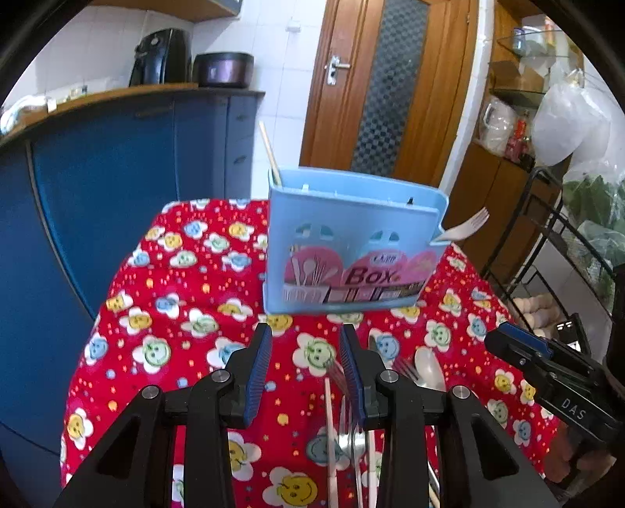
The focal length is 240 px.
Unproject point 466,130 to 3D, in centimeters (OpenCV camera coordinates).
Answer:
(92.4, -79.9, 100.5)

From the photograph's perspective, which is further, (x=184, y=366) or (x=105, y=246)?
(x=105, y=246)

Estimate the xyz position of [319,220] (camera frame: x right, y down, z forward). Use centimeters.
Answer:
(0.9, -3.6, 18.0)

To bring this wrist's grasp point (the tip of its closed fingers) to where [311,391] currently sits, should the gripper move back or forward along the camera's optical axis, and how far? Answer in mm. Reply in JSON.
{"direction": "forward", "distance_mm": 56}

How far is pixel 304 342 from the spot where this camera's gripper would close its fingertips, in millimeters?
87

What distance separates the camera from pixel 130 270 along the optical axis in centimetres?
25.9

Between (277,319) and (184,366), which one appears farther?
(277,319)

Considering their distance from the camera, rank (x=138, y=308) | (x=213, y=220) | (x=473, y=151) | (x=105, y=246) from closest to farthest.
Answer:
(x=138, y=308), (x=213, y=220), (x=105, y=246), (x=473, y=151)

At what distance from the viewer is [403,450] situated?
46 mm

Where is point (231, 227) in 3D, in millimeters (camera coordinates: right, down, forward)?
(-120, -64, 363)

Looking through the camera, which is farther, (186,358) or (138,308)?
(138,308)

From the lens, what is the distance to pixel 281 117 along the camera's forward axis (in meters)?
1.18

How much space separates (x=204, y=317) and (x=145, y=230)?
1.709 ft

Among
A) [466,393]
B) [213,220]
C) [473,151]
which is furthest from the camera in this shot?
[473,151]

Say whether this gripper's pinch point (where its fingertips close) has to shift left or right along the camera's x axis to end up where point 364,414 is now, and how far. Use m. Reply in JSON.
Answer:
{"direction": "right", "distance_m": 0.018}

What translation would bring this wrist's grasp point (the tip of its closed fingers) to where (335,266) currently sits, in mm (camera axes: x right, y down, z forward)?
(24, -36, 78)

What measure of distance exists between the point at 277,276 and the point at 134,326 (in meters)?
0.16

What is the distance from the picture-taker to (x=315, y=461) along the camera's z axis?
13.8 cm

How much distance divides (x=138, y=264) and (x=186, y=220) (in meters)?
0.12

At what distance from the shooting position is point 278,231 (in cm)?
18.8

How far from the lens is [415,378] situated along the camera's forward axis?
19.9 centimetres

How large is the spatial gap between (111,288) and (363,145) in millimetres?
1347

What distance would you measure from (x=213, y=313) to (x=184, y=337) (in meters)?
0.04

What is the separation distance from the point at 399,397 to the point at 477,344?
0.26 metres

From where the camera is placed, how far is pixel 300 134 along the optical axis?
1242 millimetres

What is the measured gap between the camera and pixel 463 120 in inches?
39.16

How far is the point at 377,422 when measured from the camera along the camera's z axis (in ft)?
0.21
